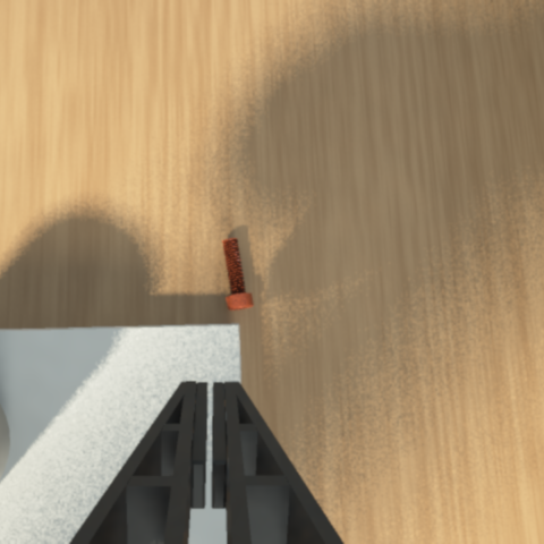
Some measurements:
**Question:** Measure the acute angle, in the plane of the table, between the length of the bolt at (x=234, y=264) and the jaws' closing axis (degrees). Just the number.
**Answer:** 80

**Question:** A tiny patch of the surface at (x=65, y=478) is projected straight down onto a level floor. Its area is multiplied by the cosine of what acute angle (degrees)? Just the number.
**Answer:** 0

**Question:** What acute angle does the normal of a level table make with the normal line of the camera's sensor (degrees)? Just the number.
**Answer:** 18

